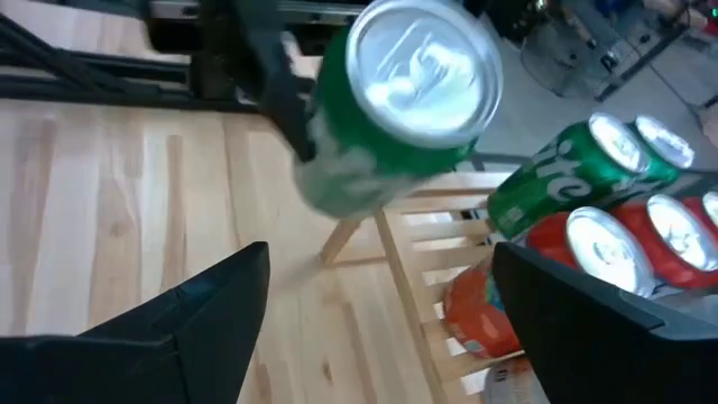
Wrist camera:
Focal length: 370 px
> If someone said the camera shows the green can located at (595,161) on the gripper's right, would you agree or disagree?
agree
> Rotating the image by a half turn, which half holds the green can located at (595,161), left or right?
left
